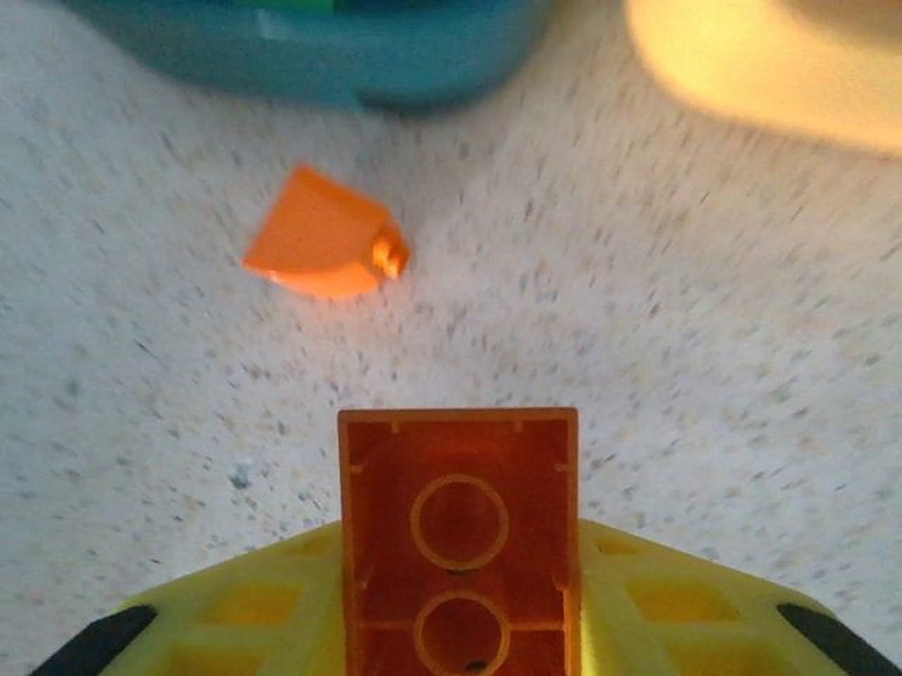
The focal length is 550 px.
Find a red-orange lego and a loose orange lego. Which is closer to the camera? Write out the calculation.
Red-orange lego: pixel (458, 486), depth ≈ 7.8 cm
Loose orange lego: pixel (327, 254), depth ≈ 14.3 cm
Compare the depths: 7.8 < 14.3
Closer: red-orange lego
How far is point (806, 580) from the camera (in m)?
0.159
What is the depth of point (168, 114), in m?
0.183
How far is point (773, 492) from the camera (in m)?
0.161
